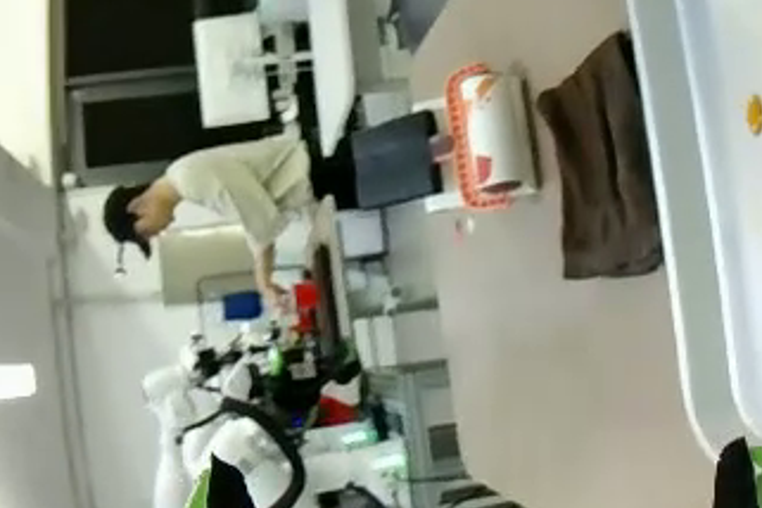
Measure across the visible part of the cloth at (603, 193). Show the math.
True span ≈ 16.0 cm
Edge pixels: (581, 62), (617, 275)
Apparent span = sqrt((617 - 581)^2 + (275 - 62)^2) = 216 px
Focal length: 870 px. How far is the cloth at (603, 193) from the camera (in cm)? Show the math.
Depth = focal length * true span / apparent span = 870 * 16.0 / 216 = 64.4 cm
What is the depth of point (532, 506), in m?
0.913
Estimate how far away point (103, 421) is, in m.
5.261
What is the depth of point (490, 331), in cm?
100.4
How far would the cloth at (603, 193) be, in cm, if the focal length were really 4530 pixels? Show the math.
Depth = focal length * true span / apparent span = 4530 * 16.0 / 216 = 335.6 cm
